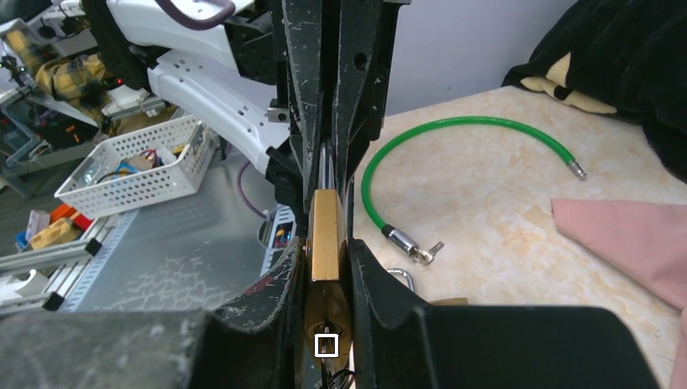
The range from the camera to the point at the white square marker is 5 inches.
